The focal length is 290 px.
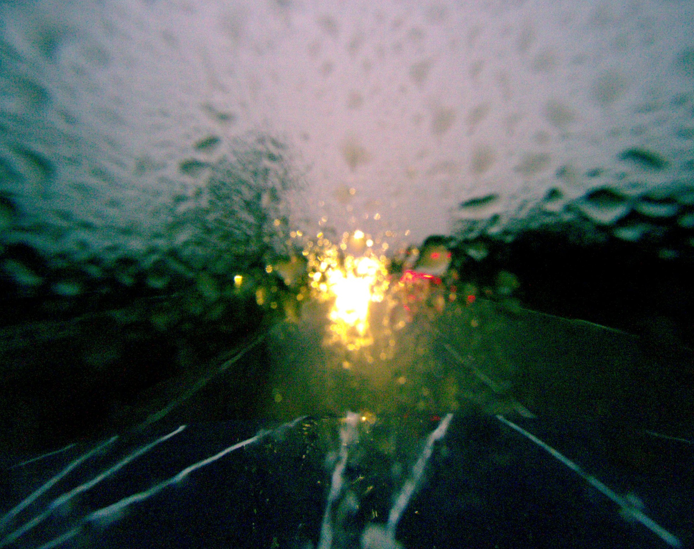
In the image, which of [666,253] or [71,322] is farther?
[71,322]

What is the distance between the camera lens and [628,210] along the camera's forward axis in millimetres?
10851

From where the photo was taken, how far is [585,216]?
13578 mm

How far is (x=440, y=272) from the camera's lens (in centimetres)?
3327

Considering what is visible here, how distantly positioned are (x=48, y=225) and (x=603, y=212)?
18681 mm

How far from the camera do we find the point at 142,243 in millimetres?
9897

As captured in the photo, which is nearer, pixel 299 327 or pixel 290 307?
pixel 299 327

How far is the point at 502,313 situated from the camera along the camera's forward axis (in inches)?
378

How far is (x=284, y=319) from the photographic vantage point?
32.6ft

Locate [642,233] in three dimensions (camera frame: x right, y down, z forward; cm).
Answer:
(1102, -150, 1033)

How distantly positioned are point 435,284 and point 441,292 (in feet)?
6.61

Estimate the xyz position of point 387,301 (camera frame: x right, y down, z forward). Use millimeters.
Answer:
(2020, 1334, 13883)

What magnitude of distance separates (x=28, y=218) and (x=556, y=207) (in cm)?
2067

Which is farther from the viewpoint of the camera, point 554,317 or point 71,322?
point 71,322

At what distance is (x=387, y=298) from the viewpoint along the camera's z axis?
1531cm

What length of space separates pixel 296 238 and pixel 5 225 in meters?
26.0

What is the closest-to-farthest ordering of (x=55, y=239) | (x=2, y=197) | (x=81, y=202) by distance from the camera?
(x=2, y=197) → (x=55, y=239) → (x=81, y=202)

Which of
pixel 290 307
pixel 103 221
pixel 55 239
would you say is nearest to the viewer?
pixel 55 239

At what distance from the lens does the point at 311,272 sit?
37213mm

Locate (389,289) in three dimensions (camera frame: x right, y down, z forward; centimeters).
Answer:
(327, 114, 2151)

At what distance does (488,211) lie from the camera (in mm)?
32385

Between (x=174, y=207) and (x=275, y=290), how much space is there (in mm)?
9414

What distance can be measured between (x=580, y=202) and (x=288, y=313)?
55.5ft
